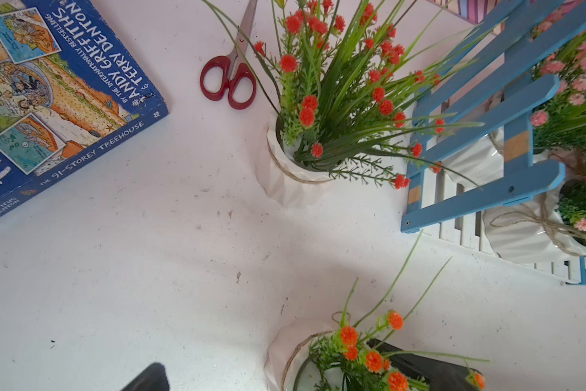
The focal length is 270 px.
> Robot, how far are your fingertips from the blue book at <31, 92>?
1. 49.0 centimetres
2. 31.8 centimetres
2
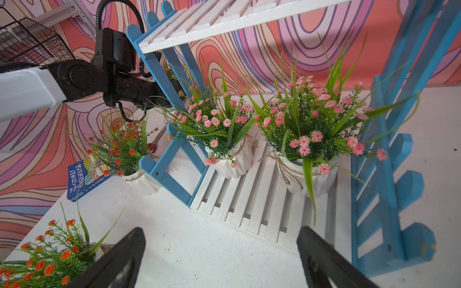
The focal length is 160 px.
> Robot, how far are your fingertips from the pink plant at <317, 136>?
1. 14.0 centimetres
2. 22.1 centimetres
1
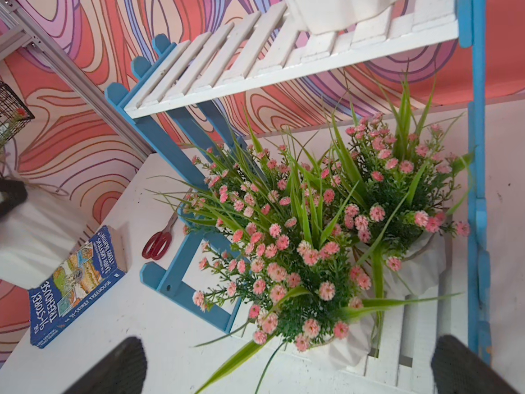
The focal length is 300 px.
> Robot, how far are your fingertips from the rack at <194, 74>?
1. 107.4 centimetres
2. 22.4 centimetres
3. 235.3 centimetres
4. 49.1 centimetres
2
